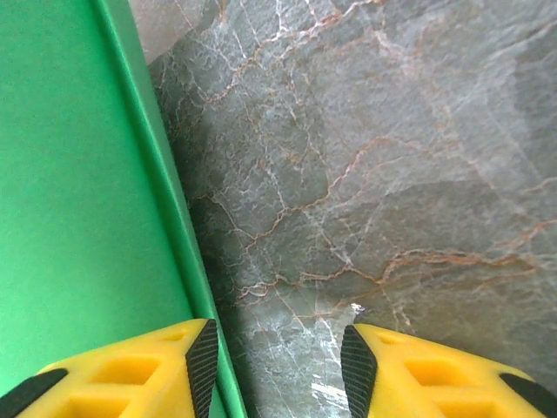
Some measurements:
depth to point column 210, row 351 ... 3.5 in
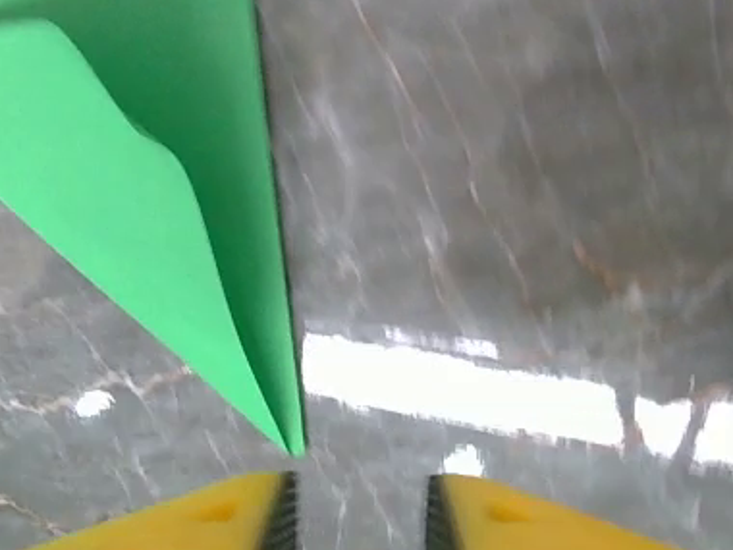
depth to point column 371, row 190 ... 5.4 in
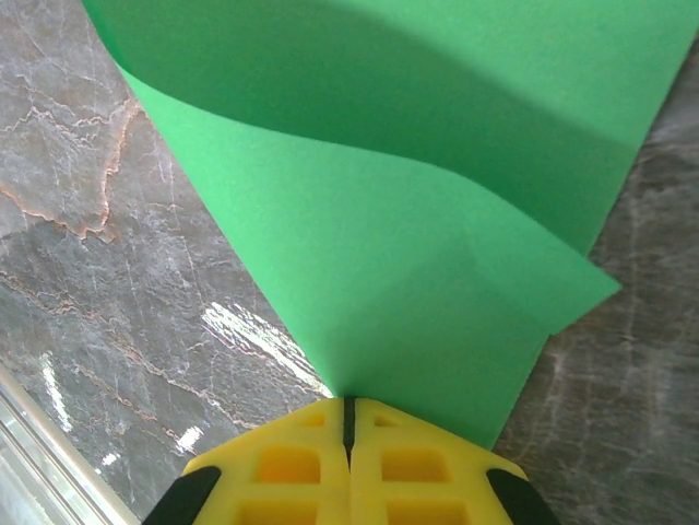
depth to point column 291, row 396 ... 4.1 in
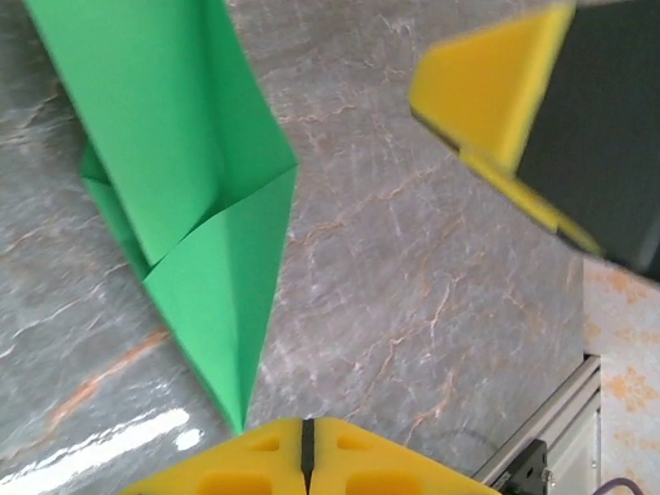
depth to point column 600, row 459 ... 26.5 in
